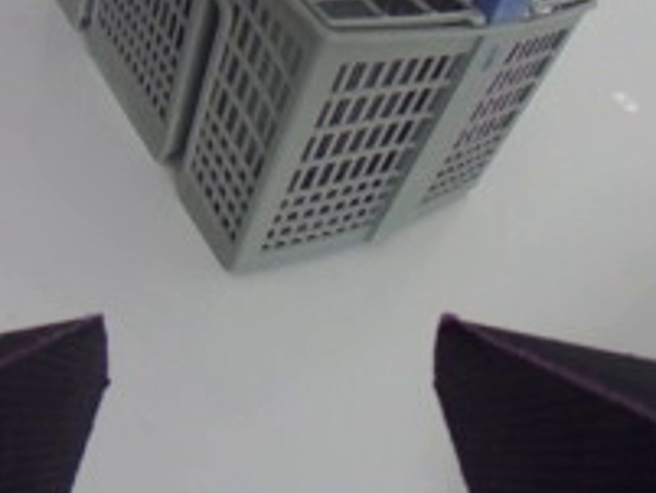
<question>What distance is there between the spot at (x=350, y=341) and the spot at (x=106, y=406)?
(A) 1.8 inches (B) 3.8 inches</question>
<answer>(B) 3.8 inches</answer>
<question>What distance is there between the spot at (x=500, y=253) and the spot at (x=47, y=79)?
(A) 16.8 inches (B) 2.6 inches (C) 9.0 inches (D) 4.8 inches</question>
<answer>(C) 9.0 inches</answer>
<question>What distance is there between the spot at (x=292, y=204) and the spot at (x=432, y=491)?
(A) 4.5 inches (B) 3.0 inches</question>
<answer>(A) 4.5 inches</answer>
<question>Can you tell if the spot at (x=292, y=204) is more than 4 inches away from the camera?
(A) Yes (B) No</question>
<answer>(A) Yes</answer>
